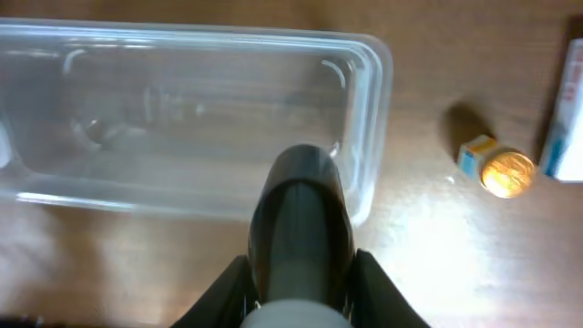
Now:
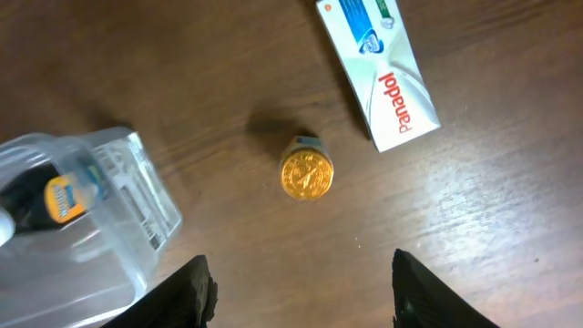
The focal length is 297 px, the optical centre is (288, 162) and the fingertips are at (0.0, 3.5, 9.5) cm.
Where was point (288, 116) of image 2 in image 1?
[486, 115]
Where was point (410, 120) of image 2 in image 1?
out of view
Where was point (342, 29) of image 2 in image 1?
out of view
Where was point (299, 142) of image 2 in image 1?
[501, 143]
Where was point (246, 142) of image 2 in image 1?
[439, 121]
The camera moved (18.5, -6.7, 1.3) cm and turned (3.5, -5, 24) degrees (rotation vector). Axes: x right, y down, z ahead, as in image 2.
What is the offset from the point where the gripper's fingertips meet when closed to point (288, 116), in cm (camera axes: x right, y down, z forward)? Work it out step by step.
Match in image 1: (486, 115)
Lens distortion: small
Without the rotation = (486, 115) rotated by (-3.5, 5, -24) degrees = (486, 46)
Parallax in x = 486 − 288 = 198 px
Pixels from centre = 486 − 288 = 198 px
Depth = (focal length × move right − pixels from centre × move ahead) ÷ parallax = (297 × 18.5 − 198 × 1.3) ÷ 198 = (5494.5 − 257.4) ÷ 198 = 5237.1 ÷ 198 = 26.5 cm
Right of the camera = (x − centre x) × depth ÷ focal length = (288 − 288) × 26.5 ÷ 297 = 0.0 cm
Down from the camera = (y − centre y) × depth ÷ focal length = (116 − 162) × 26.5 ÷ 297 = -4.1 cm
From the fingertips = (right, down, depth) − fingertips = (0.0, -4.1, 26.5) − (0.0, 3.5, 9.5) = (0.0, -7.6, 17.0) cm
Is that point where the fingertips would close? no
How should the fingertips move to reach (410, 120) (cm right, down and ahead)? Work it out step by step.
Match in image 1: out of view, so can't triangulate
Depth by eye ≈ 22.7 cm
Right of the camera = (x − centre x) × depth ÷ focal length = (410 − 288) × 22.7 ÷ 297 = 9.3 cm
Down from the camera = (y − centre y) × depth ÷ focal length = (120 − 162) × 22.7 ÷ 297 = -3.2 cm
From the fingertips = (right, down, depth) − fingertips = (9.3, -3.2, 22.7) − (0.0, 3.5, 9.5) = (9.3, -6.7, 13.2) cm
Is that point where the fingertips would close? no
